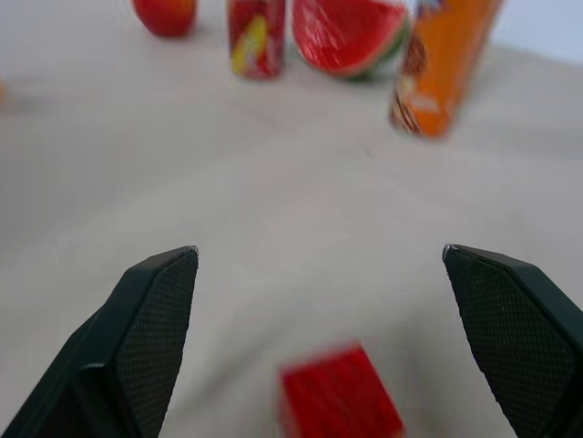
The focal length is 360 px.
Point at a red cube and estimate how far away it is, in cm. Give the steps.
Pixel: (337, 397)
Endpoints: (282, 391), (385, 391)
Size in pixels = 385 − 282 = 103 px
Real size ≈ 3.3 cm
Distance = focal length × real size ÷ size in pixels = 360 × 3.3 ÷ 103 = 11.5 cm
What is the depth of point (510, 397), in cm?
7.2
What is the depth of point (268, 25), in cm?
33.2
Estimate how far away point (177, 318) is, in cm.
8.4
